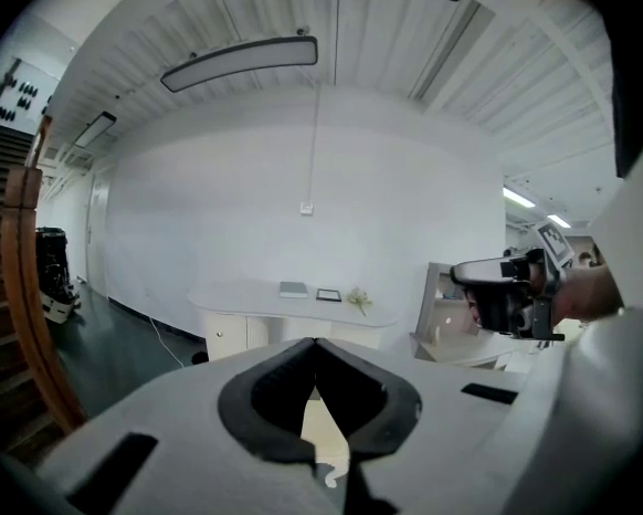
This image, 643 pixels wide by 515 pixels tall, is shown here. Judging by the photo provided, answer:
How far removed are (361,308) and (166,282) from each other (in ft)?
6.13

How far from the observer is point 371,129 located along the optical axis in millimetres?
1162

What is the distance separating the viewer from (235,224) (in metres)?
1.25

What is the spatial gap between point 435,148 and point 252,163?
158.5 cm

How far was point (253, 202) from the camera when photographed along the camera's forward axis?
1236 mm

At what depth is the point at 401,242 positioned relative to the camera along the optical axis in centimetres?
122.2

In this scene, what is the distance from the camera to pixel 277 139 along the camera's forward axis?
46.94 inches

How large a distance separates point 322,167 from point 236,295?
3.568ft

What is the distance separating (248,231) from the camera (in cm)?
125.3

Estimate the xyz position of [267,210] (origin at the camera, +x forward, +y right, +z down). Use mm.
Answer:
(1237, -417, -369)

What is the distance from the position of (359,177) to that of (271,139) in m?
0.80

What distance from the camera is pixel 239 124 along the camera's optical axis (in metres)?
1.19

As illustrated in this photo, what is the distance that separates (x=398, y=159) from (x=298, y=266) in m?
1.18

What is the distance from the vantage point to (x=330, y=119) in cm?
116.5

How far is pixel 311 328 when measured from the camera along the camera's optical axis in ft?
4.15

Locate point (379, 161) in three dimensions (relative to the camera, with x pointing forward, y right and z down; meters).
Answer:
(1.183, 0.464, -0.756)

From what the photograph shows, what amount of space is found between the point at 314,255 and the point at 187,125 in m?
1.98

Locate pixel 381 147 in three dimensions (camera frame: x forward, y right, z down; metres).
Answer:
(1.173, 0.494, -0.889)
